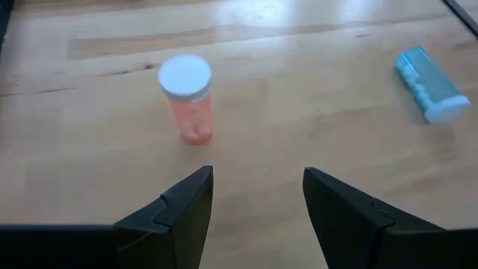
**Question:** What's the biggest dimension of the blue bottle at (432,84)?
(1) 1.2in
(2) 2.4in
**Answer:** 2

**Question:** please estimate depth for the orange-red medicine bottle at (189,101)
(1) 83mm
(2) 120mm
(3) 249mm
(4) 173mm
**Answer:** 2

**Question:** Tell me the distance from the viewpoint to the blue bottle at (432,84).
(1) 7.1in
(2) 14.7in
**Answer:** 1

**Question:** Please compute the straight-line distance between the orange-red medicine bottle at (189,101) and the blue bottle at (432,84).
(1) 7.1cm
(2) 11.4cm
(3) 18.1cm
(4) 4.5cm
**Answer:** 3

